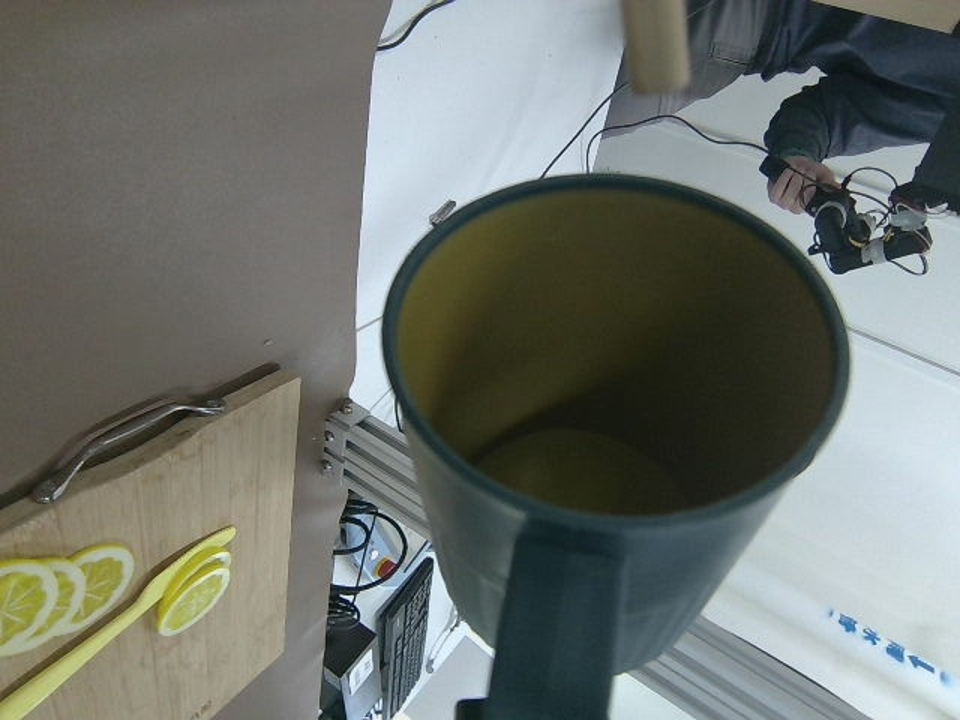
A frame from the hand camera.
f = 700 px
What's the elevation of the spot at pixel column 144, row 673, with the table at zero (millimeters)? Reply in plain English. Measured up from the table, the spot at pixel column 144, row 673 is at 15 mm.
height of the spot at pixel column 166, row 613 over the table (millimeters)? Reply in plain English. Measured up from the table, the spot at pixel column 166, row 613 is at 26 mm.
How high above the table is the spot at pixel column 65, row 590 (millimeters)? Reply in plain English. The spot at pixel column 65, row 590 is 25 mm above the table.
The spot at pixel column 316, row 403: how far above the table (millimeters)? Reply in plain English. The spot at pixel column 316, row 403 is 0 mm above the table.
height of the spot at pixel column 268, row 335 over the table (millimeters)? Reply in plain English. Measured up from the table, the spot at pixel column 268, row 335 is at 0 mm.
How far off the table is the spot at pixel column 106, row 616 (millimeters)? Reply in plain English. Measured up from the table, the spot at pixel column 106, row 616 is at 15 mm.
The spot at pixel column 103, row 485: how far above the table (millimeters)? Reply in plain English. The spot at pixel column 103, row 485 is 15 mm above the table.
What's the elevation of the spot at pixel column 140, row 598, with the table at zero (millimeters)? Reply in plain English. Relative to the table, the height of the spot at pixel column 140, row 598 is 19 mm.
